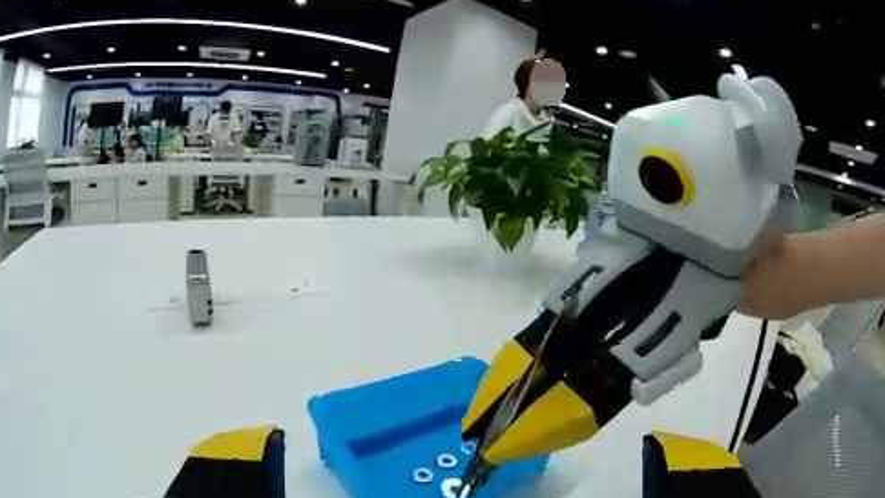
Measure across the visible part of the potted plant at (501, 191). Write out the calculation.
True span ≈ 32.7 cm
Opposite edges: (450, 207), (593, 165)
Span in the image = √((593 - 450)² + (207 - 165)²) = 149 px
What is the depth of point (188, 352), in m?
0.330
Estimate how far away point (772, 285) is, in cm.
14.6
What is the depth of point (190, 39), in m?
3.698
